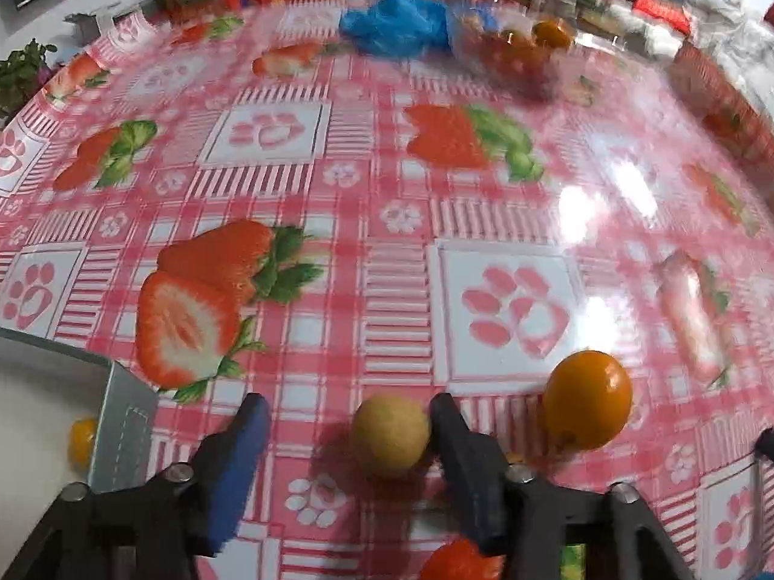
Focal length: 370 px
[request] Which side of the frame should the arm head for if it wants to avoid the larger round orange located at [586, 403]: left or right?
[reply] Left
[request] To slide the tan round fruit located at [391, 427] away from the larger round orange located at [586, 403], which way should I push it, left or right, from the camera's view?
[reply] Left
